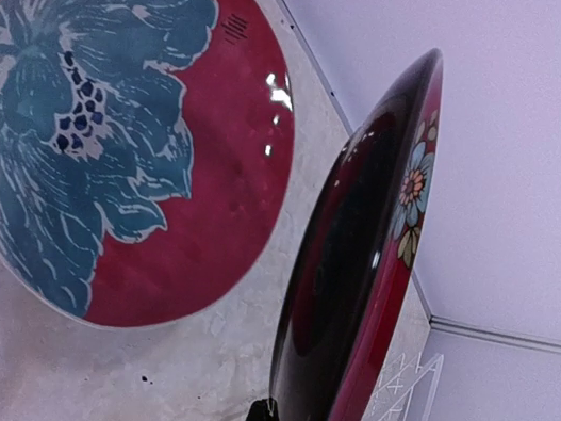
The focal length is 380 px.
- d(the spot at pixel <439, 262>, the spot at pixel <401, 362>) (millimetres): 231
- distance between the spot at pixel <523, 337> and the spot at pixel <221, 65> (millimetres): 1000
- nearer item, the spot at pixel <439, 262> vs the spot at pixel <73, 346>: spot at pixel <73, 346>
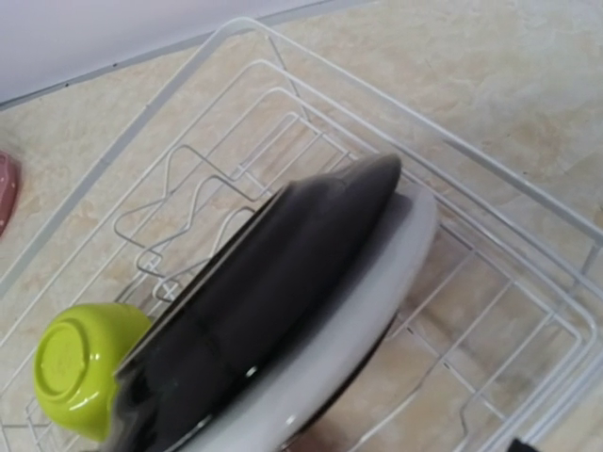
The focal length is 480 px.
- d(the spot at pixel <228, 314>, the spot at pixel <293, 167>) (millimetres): 251
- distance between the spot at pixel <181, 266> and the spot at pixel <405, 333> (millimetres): 202
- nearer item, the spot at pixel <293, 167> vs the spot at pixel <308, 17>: spot at pixel <293, 167>
